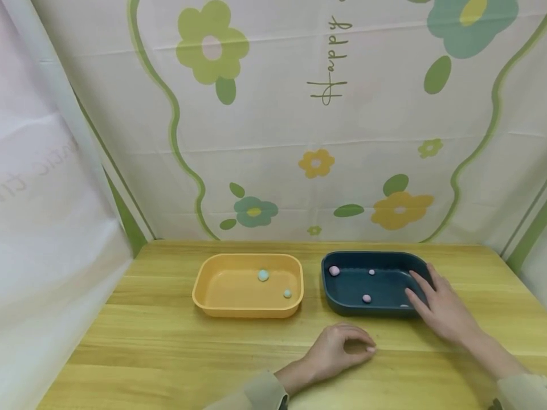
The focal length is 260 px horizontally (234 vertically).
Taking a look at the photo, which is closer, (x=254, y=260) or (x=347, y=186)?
(x=347, y=186)

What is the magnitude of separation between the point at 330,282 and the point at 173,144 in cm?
52.6

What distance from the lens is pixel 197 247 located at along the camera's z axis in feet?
2.60

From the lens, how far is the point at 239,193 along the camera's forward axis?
679 millimetres

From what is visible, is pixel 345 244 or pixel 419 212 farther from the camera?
pixel 345 244

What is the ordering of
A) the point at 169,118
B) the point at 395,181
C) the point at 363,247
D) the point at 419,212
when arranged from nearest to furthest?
the point at 169,118 → the point at 395,181 → the point at 419,212 → the point at 363,247

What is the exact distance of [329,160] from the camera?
1.946ft

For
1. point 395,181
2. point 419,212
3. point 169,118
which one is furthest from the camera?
point 419,212

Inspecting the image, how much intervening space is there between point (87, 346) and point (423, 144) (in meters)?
0.85

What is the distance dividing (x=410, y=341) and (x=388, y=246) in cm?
27.9

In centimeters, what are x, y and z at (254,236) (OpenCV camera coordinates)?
(-5.6, 10.4, 79.1)

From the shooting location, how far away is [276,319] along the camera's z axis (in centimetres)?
58.6

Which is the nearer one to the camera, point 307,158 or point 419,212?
point 307,158

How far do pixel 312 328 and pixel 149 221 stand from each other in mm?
561

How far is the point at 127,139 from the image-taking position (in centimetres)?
59.8

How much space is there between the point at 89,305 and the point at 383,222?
75.1 cm

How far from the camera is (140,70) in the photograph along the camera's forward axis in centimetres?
49.3

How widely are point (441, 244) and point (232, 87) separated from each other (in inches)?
28.38

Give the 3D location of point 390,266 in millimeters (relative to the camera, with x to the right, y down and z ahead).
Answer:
(305, 178, 690)

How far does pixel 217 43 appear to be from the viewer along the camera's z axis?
448mm

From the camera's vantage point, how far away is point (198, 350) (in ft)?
1.76

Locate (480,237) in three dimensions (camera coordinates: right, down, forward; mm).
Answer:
(562, 97, 722)

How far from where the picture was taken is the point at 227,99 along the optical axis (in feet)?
1.69
